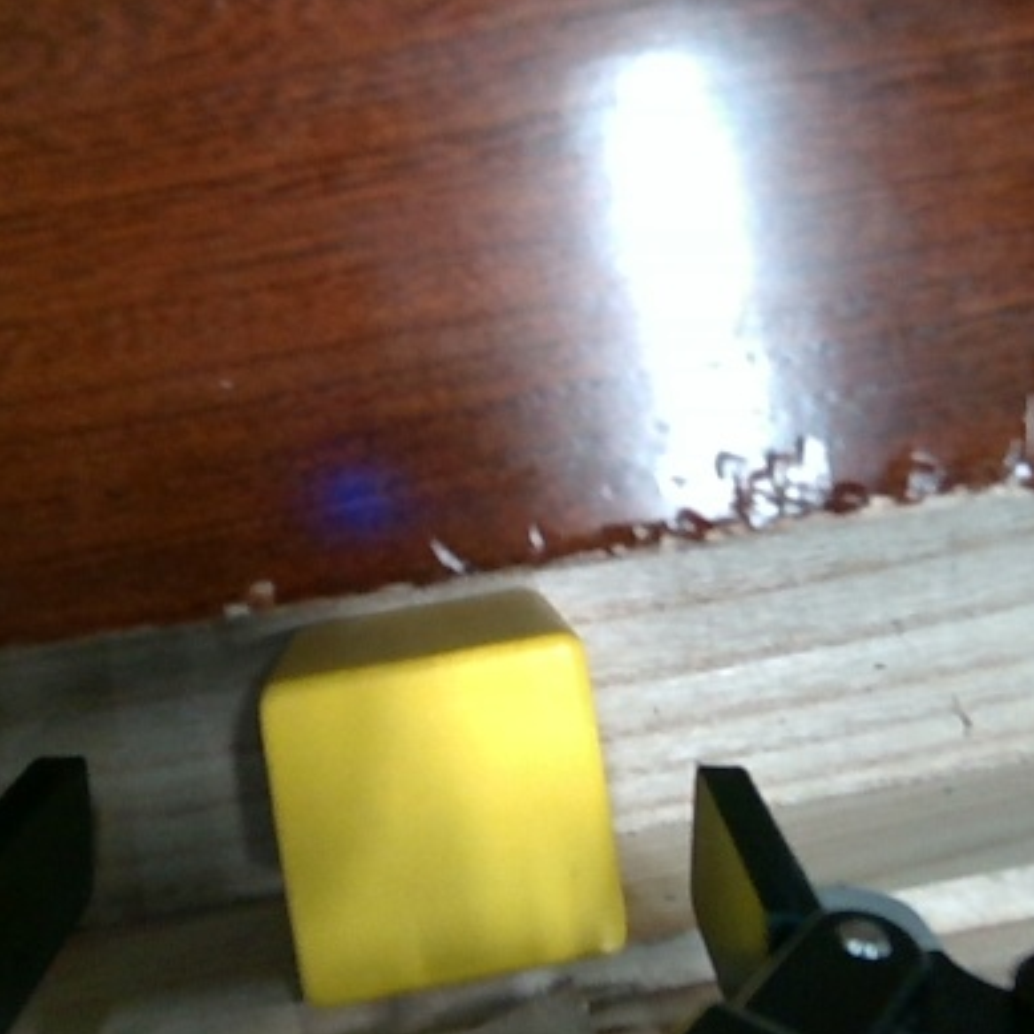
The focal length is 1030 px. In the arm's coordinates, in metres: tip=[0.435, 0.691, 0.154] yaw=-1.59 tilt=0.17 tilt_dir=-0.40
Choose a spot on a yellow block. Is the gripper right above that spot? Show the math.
Yellow block: pixel (429, 732)
Where the gripper would land: (401, 790)
Error right in the picture ≈ 0.004 m
Error up in the picture ≈ 0.013 m
Picture right, in the arm's axes = (cos(yaw), sin(yaw)) = (cos(-1.59), sin(-1.59)) = (-0.019, -1.000)
Picture up, in the arm's axes = (-sin(yaw), cos(yaw)) = (1.000, -0.019)
Move = error right * picture right + error up * picture up = 0.004 * (-0.019, -1.000) + 0.013 * (1.000, -0.019) = (0.013, -0.004) m
Goal = tip + move = (0.435, 0.691) + (0.013, -0.004) = (0.448, 0.687) m
Distance to move = sqrt(0.013^2 + (-0.004)^2) = 0.014 m
Lined up (within 0.02 m)? 0.014 < 0.02, so yes
